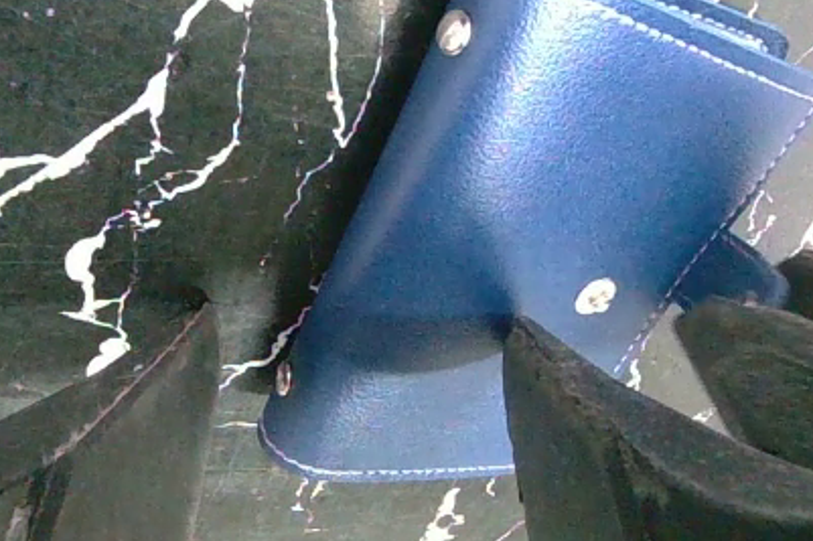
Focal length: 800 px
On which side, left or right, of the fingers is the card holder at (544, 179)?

With the gripper as reference, the card holder at (544, 179) sits to the right.

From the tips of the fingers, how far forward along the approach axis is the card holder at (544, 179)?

For the fingertips to be even with the card holder at (544, 179), the arm must advance 0.6 centimetres.

